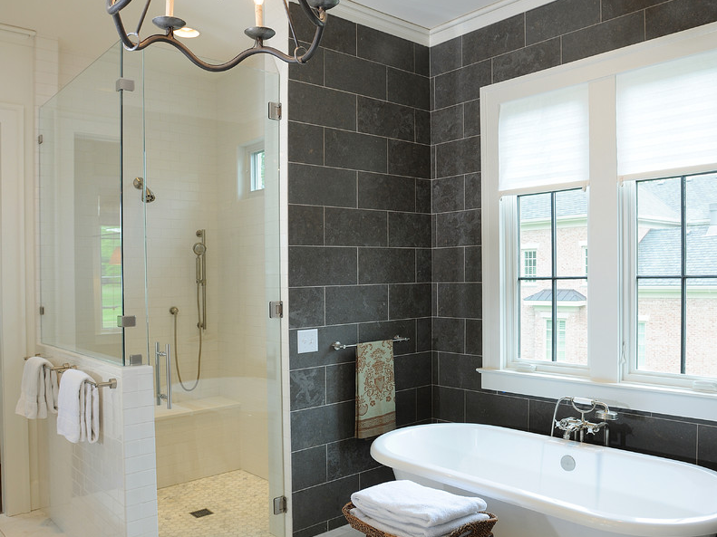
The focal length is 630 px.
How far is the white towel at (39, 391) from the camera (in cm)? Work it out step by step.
Opposite edges: (42, 357), (30, 419)
Physical size ≈ 34.0 cm
Size in the image = √((42 − 30)² + (419 − 357)²) = 63 px
Depth = focal length × physical size / size in the image = 630 × 34.0 / 63 = 340.0 cm
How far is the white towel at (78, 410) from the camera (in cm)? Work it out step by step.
Opposite edges: (76, 369), (76, 443)
Physical size ≈ 34.3 cm
Size in the image = 443 − 369 = 74 px
Depth = focal length × physical size / size in the image = 630 × 34.3 / 74 = 292.0 cm
